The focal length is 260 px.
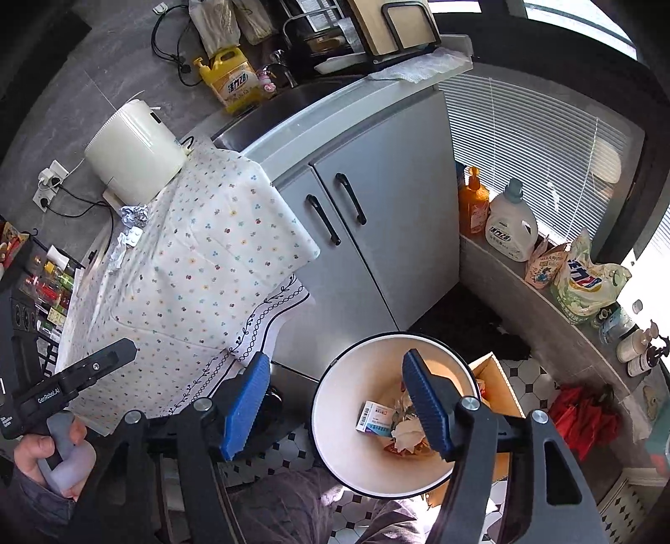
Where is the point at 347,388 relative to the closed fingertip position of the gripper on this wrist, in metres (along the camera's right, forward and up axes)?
(0.020, 0.290, -0.139)

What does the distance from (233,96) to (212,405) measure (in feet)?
2.71

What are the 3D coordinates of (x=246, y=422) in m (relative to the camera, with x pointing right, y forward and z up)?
(-0.031, 0.077, -0.047)

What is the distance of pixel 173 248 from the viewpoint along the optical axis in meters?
0.30

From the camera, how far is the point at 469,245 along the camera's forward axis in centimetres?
74.1

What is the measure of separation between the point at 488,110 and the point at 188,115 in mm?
859

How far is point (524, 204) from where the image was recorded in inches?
19.74

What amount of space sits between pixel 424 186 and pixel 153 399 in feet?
2.45

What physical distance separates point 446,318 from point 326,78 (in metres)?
0.92

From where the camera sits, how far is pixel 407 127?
0.40 metres

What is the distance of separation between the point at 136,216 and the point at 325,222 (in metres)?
0.40

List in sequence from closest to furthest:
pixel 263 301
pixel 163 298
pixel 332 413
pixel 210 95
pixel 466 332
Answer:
pixel 163 298, pixel 332 413, pixel 263 301, pixel 210 95, pixel 466 332

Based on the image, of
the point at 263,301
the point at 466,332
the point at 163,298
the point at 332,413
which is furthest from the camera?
the point at 466,332

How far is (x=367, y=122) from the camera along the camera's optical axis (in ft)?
1.20

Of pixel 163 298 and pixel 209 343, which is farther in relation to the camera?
pixel 209 343

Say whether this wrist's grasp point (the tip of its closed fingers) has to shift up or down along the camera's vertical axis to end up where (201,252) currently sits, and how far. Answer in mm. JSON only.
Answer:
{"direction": "up", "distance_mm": 84}

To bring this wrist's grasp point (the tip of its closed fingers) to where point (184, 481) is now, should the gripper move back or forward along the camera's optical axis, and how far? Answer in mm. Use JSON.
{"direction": "back", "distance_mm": 90}

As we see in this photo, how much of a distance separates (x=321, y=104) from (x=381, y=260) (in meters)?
0.37

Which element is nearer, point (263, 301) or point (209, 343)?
point (209, 343)

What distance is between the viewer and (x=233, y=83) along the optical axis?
54.1 cm

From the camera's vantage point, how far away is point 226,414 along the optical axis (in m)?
0.07

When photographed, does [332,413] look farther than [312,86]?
No

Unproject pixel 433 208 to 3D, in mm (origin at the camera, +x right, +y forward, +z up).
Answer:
(245, 588, 196)

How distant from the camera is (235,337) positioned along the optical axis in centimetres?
42.1

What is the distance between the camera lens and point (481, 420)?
61mm

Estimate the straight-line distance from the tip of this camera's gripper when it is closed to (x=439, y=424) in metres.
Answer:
0.07

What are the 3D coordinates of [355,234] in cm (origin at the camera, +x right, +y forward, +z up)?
(4.2, 50.6, 10.5)
